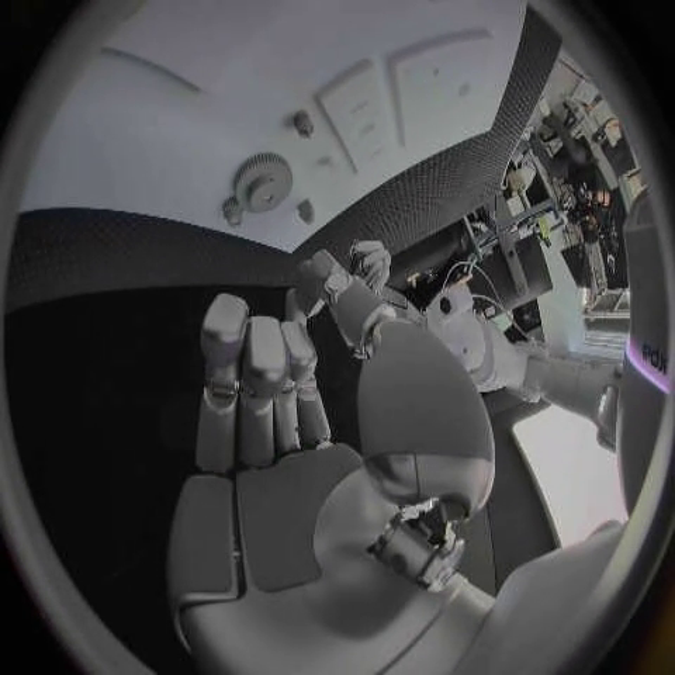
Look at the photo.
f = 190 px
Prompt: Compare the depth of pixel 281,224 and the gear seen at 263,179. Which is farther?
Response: Of pixel 281,224 and the gear seen at 263,179, the more distant from the viewpoint is pixel 281,224.

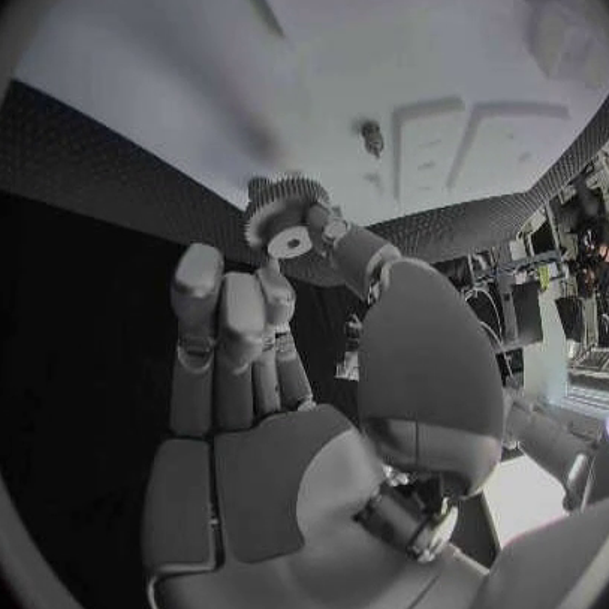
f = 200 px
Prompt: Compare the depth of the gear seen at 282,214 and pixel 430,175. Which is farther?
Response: Of the gear seen at 282,214 and pixel 430,175, the more distant from the viewpoint is pixel 430,175.

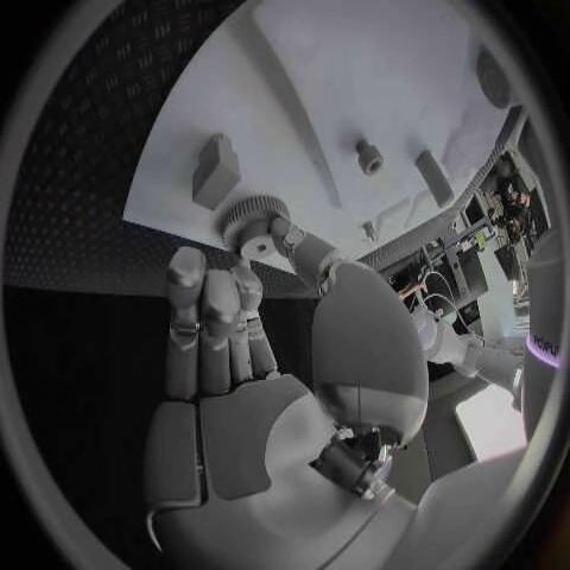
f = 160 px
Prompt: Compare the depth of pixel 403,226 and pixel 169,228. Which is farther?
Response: Of pixel 403,226 and pixel 169,228, the more distant from the viewpoint is pixel 403,226.

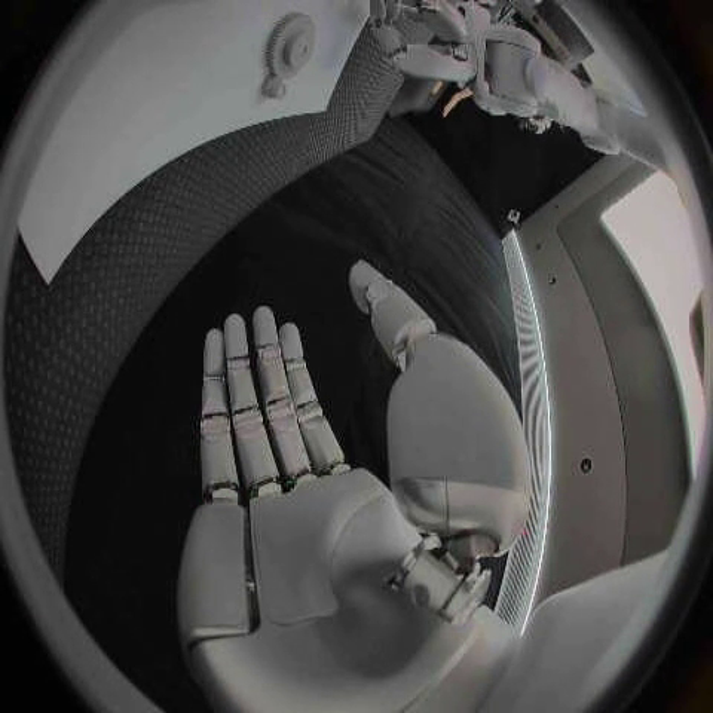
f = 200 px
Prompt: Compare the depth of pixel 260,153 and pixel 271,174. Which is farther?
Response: Of pixel 260,153 and pixel 271,174, the more distant from the viewpoint is pixel 271,174.

